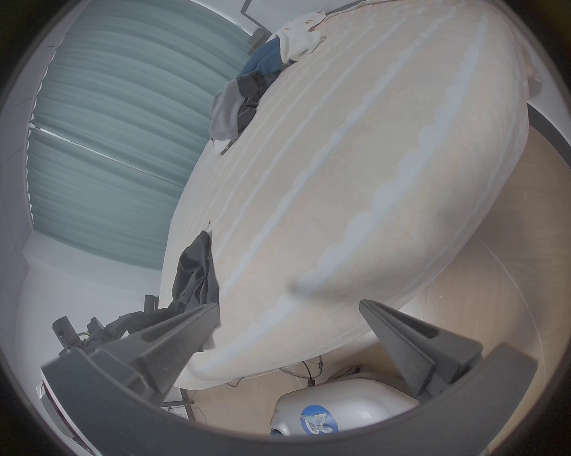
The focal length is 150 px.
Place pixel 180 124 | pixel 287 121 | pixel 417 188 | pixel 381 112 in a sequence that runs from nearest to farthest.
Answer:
pixel 417 188, pixel 381 112, pixel 287 121, pixel 180 124

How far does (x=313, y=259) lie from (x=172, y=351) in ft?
0.343

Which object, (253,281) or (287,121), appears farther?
(287,121)

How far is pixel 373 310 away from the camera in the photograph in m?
0.073

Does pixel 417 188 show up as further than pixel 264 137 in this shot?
No

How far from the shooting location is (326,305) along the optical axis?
0.356 feet

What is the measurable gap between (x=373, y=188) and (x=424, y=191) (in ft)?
0.113

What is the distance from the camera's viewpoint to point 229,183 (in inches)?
12.12

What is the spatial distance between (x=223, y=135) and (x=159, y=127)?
1.421 metres

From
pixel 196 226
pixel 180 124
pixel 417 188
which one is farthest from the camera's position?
pixel 180 124

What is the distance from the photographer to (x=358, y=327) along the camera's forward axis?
0.114 m

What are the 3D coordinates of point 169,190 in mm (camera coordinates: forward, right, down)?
(1482, -1320, -430)

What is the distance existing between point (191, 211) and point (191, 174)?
29.89 inches

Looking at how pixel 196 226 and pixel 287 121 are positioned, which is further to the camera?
pixel 196 226

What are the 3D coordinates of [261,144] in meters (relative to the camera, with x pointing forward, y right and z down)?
(0.255, -0.042, -0.151)

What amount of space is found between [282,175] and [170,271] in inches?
30.08

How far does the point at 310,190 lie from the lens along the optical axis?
0.453 feet

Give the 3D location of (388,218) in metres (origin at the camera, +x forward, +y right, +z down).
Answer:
(0.089, 0.067, -0.006)

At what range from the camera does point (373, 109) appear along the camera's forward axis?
10.8 cm

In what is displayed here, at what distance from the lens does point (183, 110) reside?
106.4 cm

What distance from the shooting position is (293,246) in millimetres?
135

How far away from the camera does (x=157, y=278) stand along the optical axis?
201.0cm

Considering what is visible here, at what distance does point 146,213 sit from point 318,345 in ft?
7.340
